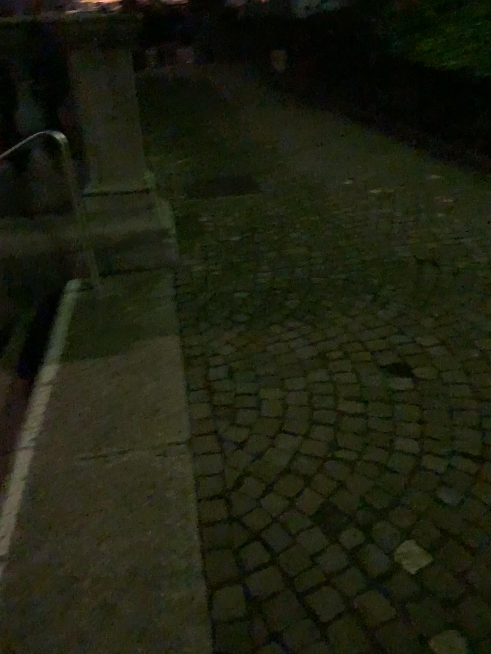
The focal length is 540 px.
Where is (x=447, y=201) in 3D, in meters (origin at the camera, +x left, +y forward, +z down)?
(-1.60, 4.27, -0.93)

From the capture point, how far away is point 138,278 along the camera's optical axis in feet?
10.9

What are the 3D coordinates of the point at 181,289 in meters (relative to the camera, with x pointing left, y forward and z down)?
(0.37, 3.20, -0.18)

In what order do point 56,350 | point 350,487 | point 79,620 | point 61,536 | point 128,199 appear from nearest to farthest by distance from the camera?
point 79,620
point 61,536
point 350,487
point 56,350
point 128,199

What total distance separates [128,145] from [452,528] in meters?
2.71

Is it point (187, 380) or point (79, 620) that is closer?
point (79, 620)

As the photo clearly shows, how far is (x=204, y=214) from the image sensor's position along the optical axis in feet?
14.3

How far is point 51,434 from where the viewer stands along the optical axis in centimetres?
214

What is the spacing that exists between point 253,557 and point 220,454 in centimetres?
45

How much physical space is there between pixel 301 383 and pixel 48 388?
3.70ft

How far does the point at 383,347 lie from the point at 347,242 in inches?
52.9

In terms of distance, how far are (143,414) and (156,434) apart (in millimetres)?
147

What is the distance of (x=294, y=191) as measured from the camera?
4.67 m

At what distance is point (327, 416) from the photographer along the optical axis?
2.14 metres

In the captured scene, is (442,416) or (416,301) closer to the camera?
(442,416)

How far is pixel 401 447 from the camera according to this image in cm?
196

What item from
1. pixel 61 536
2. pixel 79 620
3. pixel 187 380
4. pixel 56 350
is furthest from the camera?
pixel 56 350

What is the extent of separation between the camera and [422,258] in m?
3.37

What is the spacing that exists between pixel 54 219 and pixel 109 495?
6.92ft

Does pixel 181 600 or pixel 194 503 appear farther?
pixel 194 503

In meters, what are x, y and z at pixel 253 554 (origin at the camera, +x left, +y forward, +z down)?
(-0.03, 1.58, 0.69)

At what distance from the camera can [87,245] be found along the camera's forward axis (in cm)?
339

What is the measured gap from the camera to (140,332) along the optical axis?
2.80 metres
